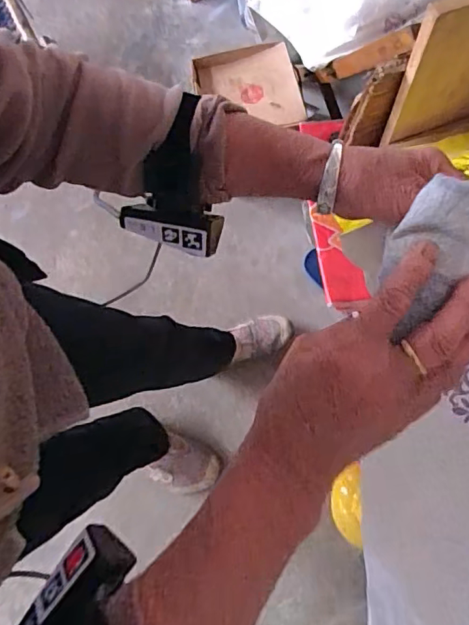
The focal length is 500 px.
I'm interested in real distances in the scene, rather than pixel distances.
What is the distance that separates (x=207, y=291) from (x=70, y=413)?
0.770 metres

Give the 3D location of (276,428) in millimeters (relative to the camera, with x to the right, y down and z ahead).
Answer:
(27, 59, 310)

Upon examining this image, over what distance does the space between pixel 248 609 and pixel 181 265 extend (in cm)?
95.2

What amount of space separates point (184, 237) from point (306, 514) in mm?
189

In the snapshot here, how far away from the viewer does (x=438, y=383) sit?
29.9 cm

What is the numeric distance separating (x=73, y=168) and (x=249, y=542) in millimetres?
242

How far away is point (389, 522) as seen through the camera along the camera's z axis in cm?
37.8

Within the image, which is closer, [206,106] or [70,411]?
[206,106]

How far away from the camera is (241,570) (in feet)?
0.991

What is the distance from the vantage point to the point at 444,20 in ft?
1.250

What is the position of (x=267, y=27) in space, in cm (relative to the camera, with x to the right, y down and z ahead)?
(7.6, -71.1, 111.7)

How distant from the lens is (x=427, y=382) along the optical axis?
0.297m

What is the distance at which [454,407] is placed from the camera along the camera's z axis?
14.57 inches

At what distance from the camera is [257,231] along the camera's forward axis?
124.2 cm

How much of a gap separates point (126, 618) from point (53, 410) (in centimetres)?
24.2

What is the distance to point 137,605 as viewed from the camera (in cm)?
29.8

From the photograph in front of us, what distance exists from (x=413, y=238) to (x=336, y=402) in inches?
4.32

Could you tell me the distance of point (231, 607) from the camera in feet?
0.988

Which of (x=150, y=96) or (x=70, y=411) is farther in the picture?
(x=70, y=411)

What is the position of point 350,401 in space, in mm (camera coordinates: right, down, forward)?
(66, 44, 289)
